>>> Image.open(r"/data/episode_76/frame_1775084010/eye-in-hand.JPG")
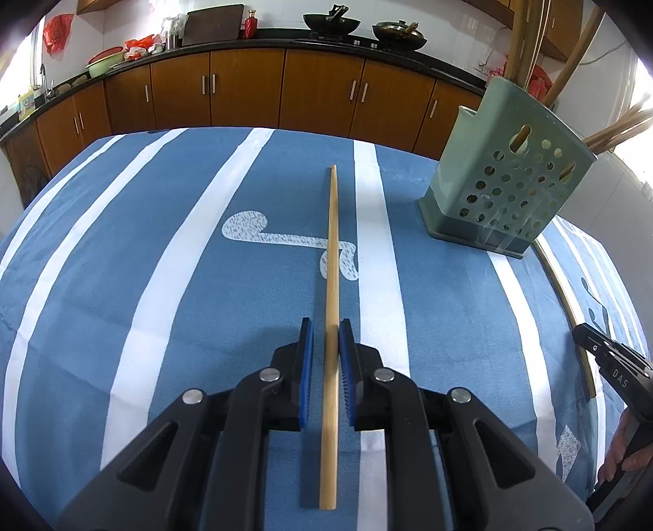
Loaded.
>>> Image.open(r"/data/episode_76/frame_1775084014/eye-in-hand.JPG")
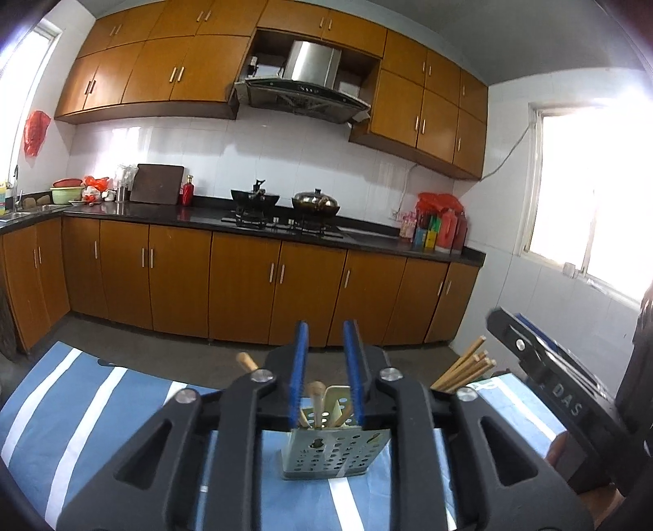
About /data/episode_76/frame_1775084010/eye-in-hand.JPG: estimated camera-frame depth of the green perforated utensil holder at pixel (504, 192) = 15.6 cm
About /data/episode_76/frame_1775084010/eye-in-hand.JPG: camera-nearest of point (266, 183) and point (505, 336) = point (505, 336)
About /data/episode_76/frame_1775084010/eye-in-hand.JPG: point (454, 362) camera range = 12.9 cm
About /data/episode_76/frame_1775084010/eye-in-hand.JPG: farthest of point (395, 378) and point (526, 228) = point (526, 228)
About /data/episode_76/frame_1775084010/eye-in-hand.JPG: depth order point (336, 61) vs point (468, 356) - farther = point (336, 61)
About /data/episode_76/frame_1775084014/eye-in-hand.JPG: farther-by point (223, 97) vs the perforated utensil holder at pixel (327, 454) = 92.7 cm
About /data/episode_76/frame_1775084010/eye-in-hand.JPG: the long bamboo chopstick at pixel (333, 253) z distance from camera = 16.0 cm
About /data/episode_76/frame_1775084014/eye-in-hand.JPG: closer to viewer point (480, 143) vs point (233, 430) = point (233, 430)
